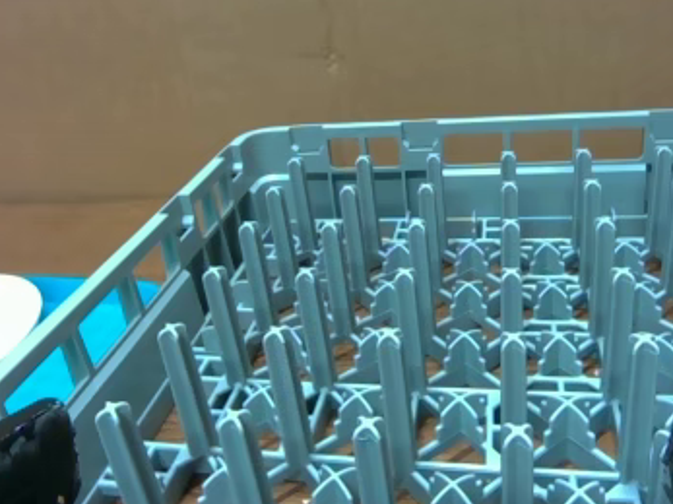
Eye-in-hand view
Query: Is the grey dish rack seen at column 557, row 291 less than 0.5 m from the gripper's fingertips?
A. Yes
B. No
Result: A
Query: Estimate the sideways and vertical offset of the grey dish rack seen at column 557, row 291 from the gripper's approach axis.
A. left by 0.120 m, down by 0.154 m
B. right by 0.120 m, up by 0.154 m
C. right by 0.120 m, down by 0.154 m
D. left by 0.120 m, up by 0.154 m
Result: C
